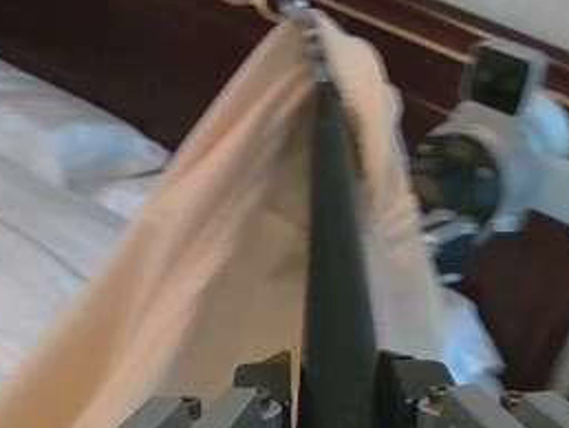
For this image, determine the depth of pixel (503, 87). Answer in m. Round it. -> 0.6 metres
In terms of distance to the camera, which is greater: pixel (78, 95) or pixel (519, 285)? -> Pixel (78, 95)
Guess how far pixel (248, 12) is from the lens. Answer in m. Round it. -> 1.9 metres
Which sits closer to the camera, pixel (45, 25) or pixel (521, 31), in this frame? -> Pixel (521, 31)
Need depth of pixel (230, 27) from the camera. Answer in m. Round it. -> 1.9 metres
